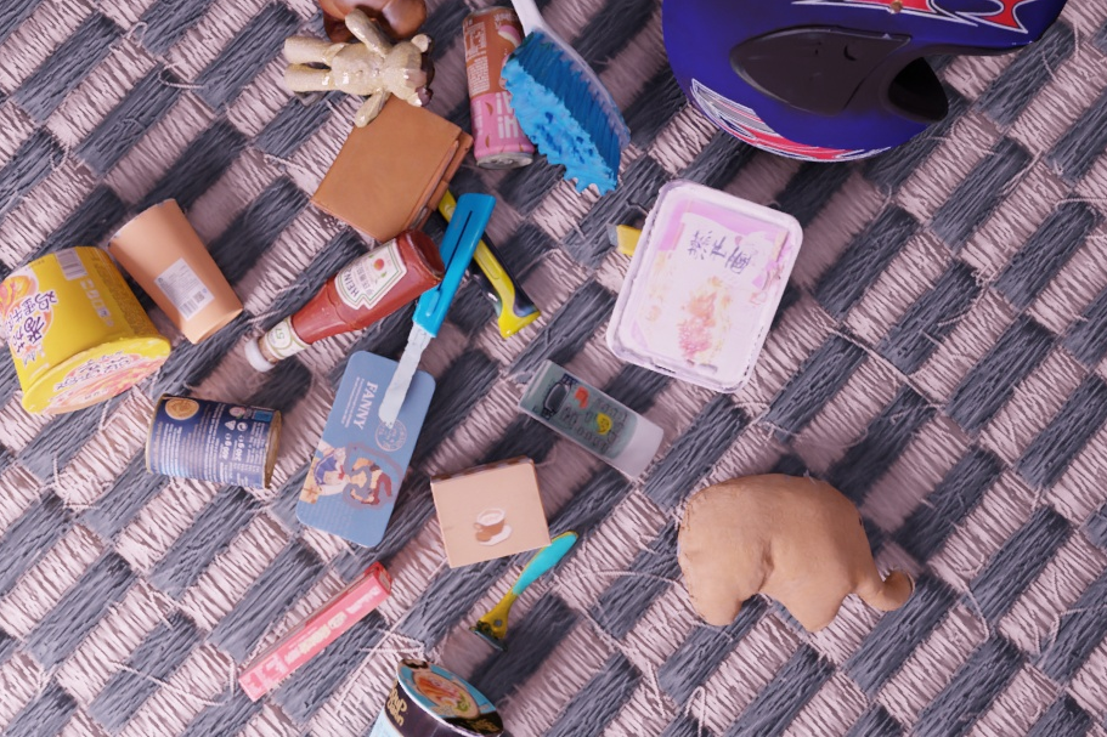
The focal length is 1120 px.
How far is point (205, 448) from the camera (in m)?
0.991
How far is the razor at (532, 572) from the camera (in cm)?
103.6
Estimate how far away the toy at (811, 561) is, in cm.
101.6
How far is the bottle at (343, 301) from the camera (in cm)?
102.4
